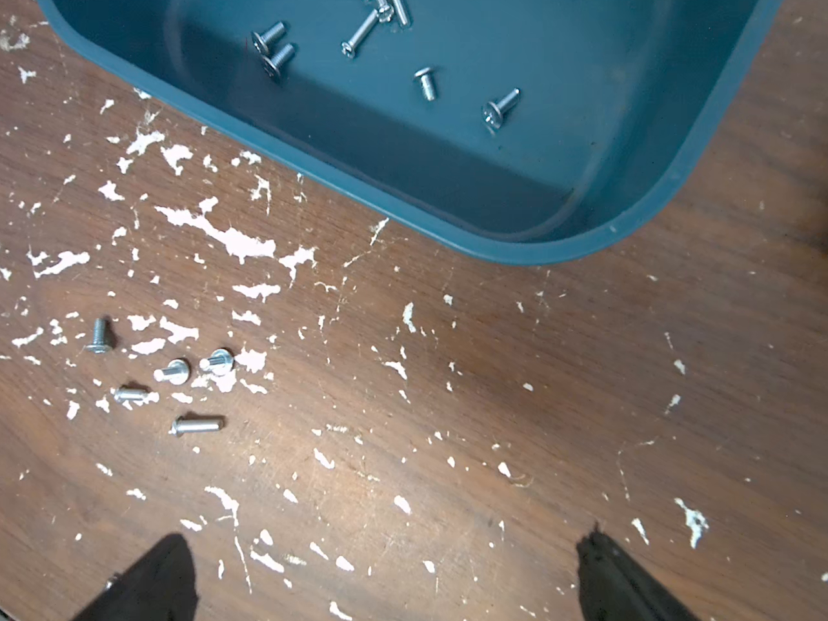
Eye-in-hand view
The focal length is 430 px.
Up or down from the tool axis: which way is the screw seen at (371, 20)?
Go up.

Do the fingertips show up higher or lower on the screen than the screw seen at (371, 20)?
In the image, the fingertips appear lower than the screw seen at (371, 20).

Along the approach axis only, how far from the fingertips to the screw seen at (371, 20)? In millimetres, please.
Still 174 millimetres.

